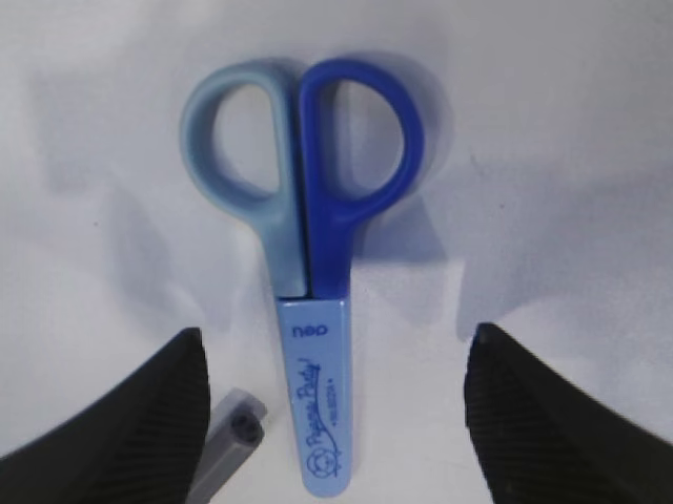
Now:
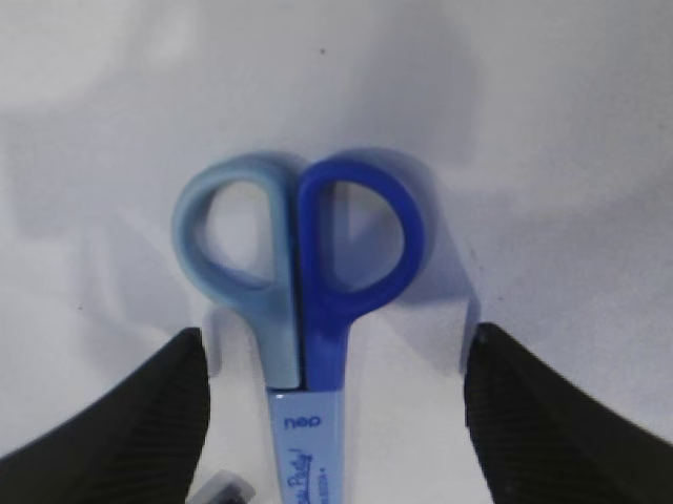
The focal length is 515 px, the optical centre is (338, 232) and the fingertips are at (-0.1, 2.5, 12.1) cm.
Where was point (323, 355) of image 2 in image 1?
[328, 263]
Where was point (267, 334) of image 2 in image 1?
[274, 243]
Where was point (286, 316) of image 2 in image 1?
[291, 223]
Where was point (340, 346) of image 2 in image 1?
[345, 254]
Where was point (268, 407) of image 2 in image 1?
[277, 318]
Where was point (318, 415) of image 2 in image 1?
[324, 323]
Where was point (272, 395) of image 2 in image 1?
[281, 303]
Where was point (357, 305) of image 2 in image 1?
[360, 210]
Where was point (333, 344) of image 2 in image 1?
[338, 252]
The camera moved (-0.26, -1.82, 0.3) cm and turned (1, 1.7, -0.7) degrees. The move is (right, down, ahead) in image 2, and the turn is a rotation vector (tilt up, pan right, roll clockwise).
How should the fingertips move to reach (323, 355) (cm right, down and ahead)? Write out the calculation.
In image 1: (328, 263)
Lens distortion: small
Corrected for the turn = (328, 263) rotated by (-1, -1.7, 0.7) degrees = (312, 272)
Parallax in y = 272 - 355 = -83 px
Pixels from centre = 272 - 232 = 40 px
Depth = (focal length × move down - pixels from centre × move ahead) / parallax = (515 × (-1.82) - 40 × 0.3) / (-83) = (-937.3 - 12) / (-83) = -949.3 / (-83) = 11.4 cm
Right of the camera = (x - centre x) × depth / focal length = (323 - 338) × 11.4 / 515 = -0.3 cm
Down from the camera = (y - centre y) × depth / focal length = (355 - 232) × 11.4 / 515 = 2.7 cm
Offset = (right, down, depth) - fingertips = (-0.3, 2.7, 11.4) - (-0.1, 2.5, 12.1) = (-0.2, 0.2, -0.7) cm
If I closed now, would that point be between the fingertips? yes
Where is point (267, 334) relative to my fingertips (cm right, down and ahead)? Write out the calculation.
In image 1: (274, 243)
Lens distortion: small
Corrected for the turn = (274, 243) rotated by (-1, -1.7, 0.7) degrees = (258, 251)
Parallax in y = 251 - 334 = -83 px
Pixels from centre = 251 - 232 = 19 px
Depth = (focal length × move down - pixels from centre × move ahead) / parallax = (515 × (-1.82) - 19 × 0.3) / (-83) = (-937.3 - 5.7) / (-83) = -943 / (-83) = 11.4 cm
Right of the camera = (x - centre x) × depth / focal length = (267 - 338) × 11.4 / 515 = -1.6 cm
Down from the camera = (y - centre y) × depth / focal length = (334 - 232) × 11.4 / 515 = 2.3 cm
Offset = (right, down, depth) - fingertips = (-1.6, 2.3, 11.4) - (-0.1, 2.5, 12.1) = (-1.5, -0.2, -0.7) cm
If I closed now, would that point be between the fingertips? yes
